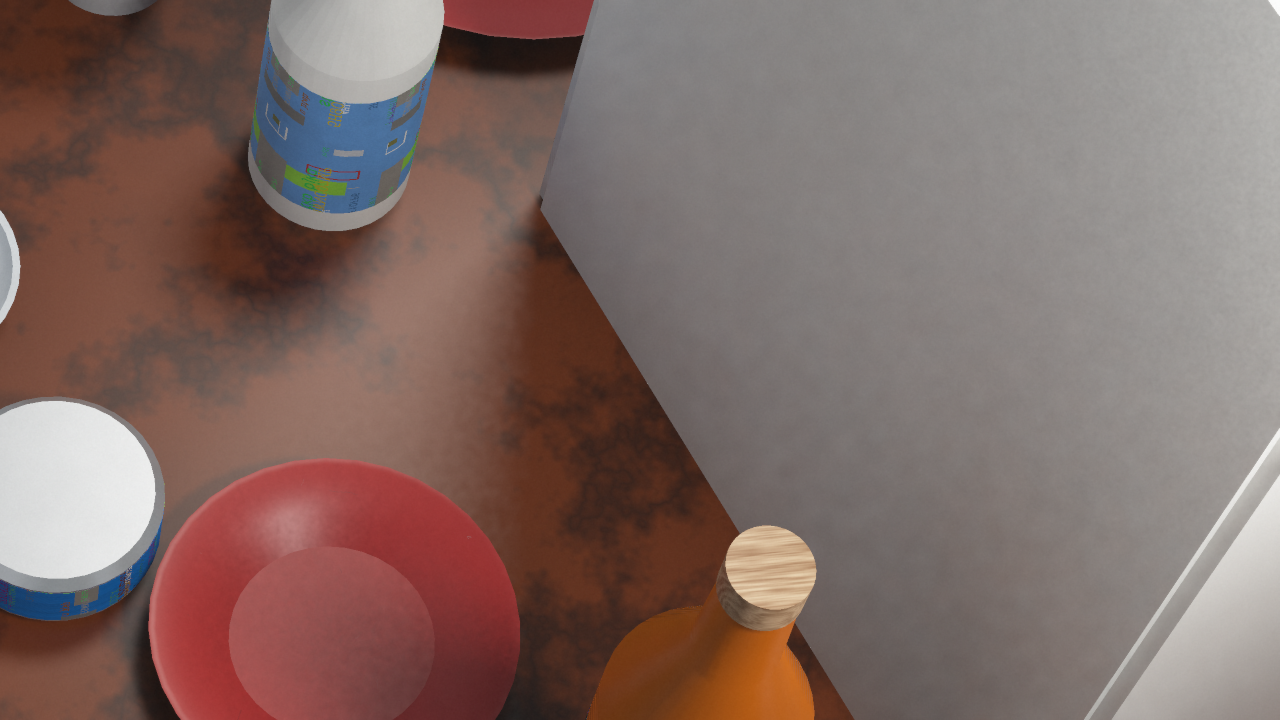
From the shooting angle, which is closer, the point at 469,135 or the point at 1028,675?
the point at 1028,675

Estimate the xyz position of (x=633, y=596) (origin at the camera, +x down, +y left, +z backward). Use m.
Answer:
(0.095, 0.003, -1.629)

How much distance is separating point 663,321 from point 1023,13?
39.0 cm

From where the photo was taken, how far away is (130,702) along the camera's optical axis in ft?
5.16

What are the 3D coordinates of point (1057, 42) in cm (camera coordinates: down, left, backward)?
(-9.9, -13.0, -126.1)

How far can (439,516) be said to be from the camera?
1.61m

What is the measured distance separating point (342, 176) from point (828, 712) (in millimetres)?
294

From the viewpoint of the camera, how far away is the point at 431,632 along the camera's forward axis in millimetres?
1602

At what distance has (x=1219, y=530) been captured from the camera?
4.260 ft

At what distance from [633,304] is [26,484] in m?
0.26

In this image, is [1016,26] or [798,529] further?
[798,529]

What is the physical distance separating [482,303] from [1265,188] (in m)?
0.56

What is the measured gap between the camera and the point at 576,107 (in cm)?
162.7

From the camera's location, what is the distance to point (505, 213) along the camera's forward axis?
67.03 inches

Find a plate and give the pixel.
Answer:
[333,602]

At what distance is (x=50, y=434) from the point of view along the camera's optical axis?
62.25 inches

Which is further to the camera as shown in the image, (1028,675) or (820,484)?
(820,484)

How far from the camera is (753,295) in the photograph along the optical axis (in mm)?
1544
